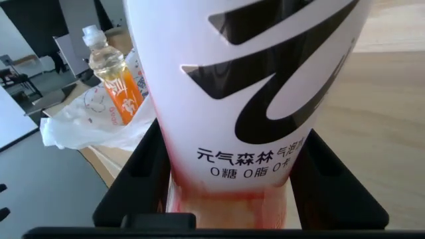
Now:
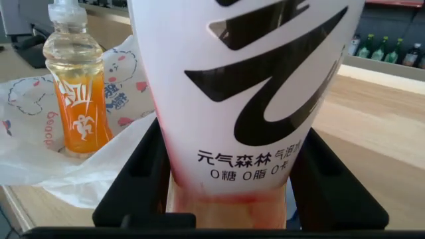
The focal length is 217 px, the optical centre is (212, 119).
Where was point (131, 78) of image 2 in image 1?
hidden
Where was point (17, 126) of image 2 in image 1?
[95, 120]
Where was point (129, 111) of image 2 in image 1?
hidden
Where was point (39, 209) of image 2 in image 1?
[118, 159]
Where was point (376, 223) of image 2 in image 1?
on the gripper
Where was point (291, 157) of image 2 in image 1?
on the gripper
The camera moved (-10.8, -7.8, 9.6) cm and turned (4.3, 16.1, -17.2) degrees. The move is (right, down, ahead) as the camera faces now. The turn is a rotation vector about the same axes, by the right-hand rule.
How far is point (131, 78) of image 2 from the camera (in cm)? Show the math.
Match in image 1: hidden, so can't triangulate
Estimated depth ≈ 43.9 cm
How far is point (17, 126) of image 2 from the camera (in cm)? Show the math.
Match in image 1: (95, 120)
Lens distortion: small
With the camera's turn undone = (95, 120) rotated by (-4.3, -16.1, 17.2) degrees = (5, 85)
Disparity in y = 85 - 126 = -41 px
Pixels from centre = 85 - 119 = -34 px
Depth = (focal length × move down - pixels from centre × move ahead) / disparity = (217 × (-7.8) - (-34) × 9.6) / (-41) = (-1692.6 - (-326.4)) / (-41) = -1366.2 / (-41) = 33.3 cm
